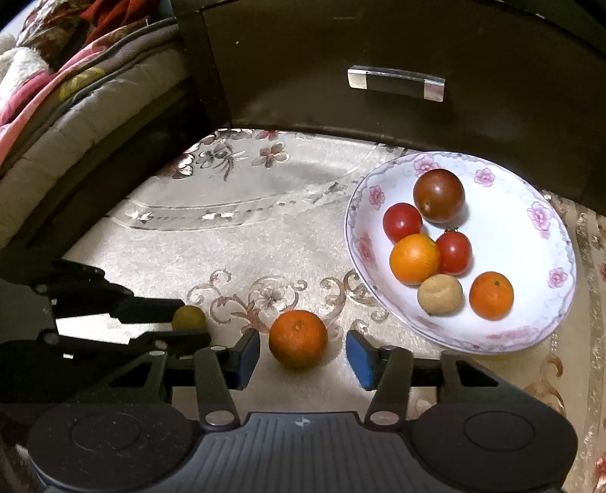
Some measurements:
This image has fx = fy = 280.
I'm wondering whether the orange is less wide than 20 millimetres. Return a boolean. false
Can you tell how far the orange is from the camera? About 132 millimetres.
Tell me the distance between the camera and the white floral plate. I'd estimate 168 millimetres.
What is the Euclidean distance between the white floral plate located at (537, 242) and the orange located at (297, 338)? Somewhere around 201 millimetres.
